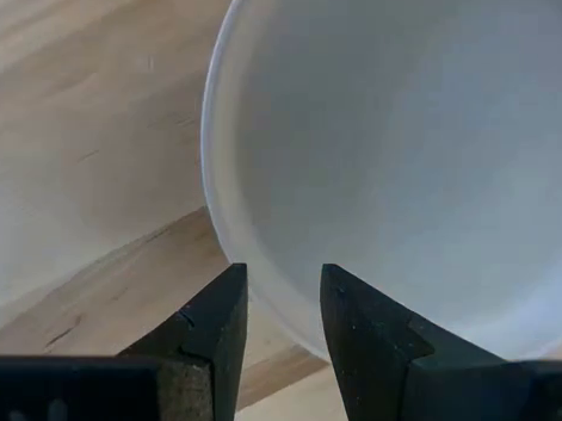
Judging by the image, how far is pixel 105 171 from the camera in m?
0.135

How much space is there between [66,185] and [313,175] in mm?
91

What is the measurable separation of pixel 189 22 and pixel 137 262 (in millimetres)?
89

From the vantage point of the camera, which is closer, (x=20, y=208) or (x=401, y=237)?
(x=20, y=208)

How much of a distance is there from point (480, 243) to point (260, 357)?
10.7 centimetres

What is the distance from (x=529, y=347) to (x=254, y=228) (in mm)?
132

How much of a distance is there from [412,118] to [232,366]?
12.0cm

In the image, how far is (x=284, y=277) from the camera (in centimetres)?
15.7

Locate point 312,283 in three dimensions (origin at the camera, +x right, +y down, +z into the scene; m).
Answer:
(0.012, 0.030, 0.161)

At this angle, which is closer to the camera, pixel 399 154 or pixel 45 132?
pixel 45 132

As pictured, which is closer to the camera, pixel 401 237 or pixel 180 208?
pixel 180 208

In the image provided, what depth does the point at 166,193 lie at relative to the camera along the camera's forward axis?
0.462ft

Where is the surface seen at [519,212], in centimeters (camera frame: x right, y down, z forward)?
(10.3, 0.1, 17.3)

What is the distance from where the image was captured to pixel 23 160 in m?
0.128

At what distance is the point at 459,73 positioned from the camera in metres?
0.153

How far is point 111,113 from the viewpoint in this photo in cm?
13.1

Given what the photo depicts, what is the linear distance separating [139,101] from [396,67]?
95 mm

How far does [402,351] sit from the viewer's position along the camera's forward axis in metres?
0.063

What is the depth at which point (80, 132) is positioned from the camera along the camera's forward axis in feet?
0.428

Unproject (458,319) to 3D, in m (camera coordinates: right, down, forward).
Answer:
(0.080, 0.049, 0.178)

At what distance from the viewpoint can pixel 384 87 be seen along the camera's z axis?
0.149 m
